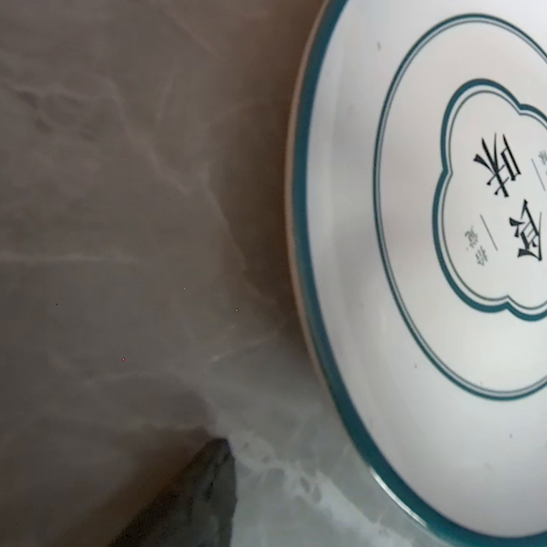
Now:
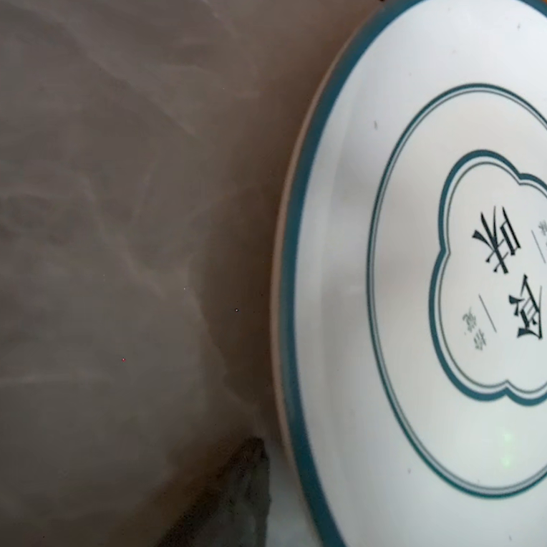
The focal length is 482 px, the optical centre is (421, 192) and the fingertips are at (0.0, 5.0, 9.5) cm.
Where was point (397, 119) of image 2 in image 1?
[398, 43]
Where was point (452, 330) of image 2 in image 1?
[454, 245]
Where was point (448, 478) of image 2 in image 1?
[453, 378]
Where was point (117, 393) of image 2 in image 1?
[149, 276]
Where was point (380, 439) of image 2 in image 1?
[390, 336]
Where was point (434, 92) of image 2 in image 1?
[434, 20]
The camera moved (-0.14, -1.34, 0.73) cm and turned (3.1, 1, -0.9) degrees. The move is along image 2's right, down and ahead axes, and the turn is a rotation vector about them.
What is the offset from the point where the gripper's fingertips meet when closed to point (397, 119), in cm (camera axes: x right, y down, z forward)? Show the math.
In image 1: (398, 43)
Lens distortion: small, but non-square pixels can throw off triangulation
Depth by eye ≈ 12.6 cm
Right of the camera = (x − centre x) × depth ÷ focal length = (397 − 421) × 12.6 ÷ 482 = -0.6 cm
Down from the camera = (y − centre y) × depth ÷ focal length = (119 − 192) × 12.6 ÷ 482 = -1.9 cm
Offset = (right, down, depth) − fingertips = (-0.6, -1.9, 12.6) − (0.0, 5.0, 9.5) = (-0.6, -6.9, 3.1) cm
Between the fingers? no
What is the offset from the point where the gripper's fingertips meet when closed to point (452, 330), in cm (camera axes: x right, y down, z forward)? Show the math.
In image 1: (454, 245)
Lens distortion: small, but non-square pixels can throw off triangulation
Depth by eye ≈ 13.4 cm
Right of the camera ≈ 0.9 cm
Down from the camera ≈ 3.6 cm
Offset = (right, down, depth) − fingertips = (0.9, 3.6, 13.4) − (0.0, 5.0, 9.5) = (0.9, -1.4, 3.9) cm
Between the fingers? no
